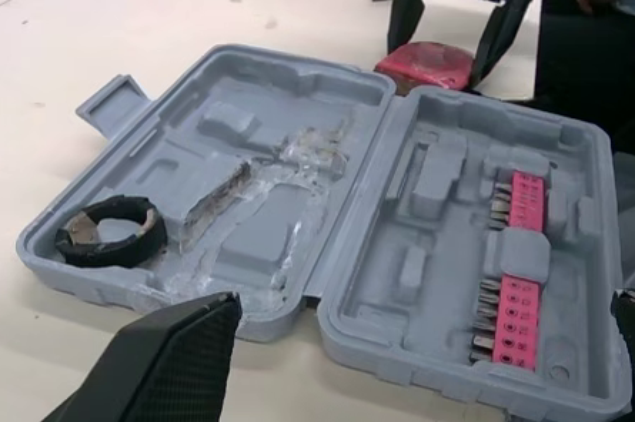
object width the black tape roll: 45 mm
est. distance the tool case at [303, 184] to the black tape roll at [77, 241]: 106 mm
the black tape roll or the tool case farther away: the tool case
